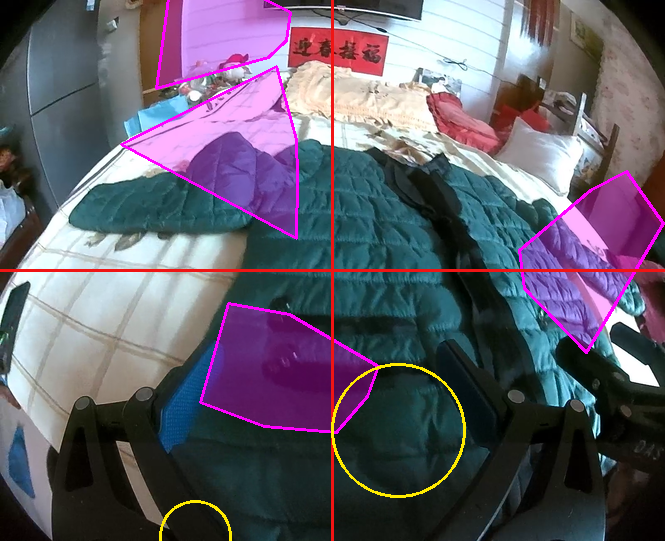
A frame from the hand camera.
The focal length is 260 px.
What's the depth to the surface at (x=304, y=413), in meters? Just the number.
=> 0.136
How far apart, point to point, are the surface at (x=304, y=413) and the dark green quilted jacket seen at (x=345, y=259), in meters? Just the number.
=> 0.139
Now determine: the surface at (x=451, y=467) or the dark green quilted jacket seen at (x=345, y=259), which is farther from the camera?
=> dark green quilted jacket seen at (x=345, y=259)
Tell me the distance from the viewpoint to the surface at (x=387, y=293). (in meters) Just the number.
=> 0.209
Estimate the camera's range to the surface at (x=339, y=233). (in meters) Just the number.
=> 0.256
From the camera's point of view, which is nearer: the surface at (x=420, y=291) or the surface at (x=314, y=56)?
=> surface at (x=420, y=291)
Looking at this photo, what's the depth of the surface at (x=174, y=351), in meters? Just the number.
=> 0.184
